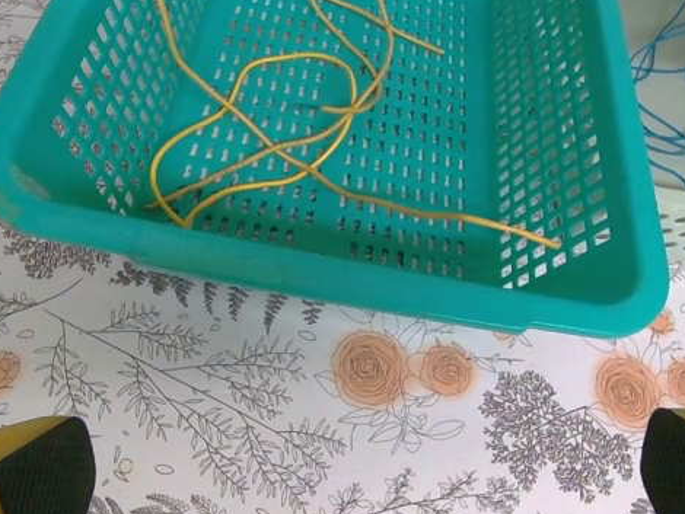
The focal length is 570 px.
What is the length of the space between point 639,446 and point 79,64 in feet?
1.08

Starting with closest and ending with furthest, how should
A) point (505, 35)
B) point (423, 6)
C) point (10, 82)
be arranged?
point (10, 82)
point (505, 35)
point (423, 6)

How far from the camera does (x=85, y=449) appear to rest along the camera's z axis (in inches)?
3.77

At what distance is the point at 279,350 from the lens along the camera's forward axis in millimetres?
290

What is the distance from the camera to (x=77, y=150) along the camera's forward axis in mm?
240

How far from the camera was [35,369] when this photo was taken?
0.870 feet

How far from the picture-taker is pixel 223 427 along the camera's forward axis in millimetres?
269

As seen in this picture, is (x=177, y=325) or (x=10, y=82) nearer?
(x=10, y=82)

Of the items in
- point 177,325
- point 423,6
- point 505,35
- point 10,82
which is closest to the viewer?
point 10,82

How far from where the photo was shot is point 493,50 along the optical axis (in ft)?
1.30

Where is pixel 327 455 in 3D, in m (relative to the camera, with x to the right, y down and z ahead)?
(-0.007, 0.093, 0.272)

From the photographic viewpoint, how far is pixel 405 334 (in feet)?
1.00

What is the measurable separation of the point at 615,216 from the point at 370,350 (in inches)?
5.32

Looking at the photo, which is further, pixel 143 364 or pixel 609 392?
pixel 609 392

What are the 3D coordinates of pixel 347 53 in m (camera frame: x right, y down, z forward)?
(0.004, -0.139, 0.382)

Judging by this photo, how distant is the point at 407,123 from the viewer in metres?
0.36

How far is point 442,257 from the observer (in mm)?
327

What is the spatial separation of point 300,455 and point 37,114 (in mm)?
183

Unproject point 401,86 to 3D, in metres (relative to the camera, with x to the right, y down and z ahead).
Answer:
(0.040, -0.115, 0.377)

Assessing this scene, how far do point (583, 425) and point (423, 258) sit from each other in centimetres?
12.3

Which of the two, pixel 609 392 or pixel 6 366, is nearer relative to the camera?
pixel 6 366

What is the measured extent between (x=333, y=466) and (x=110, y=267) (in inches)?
5.87

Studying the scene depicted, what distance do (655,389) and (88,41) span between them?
1.109ft
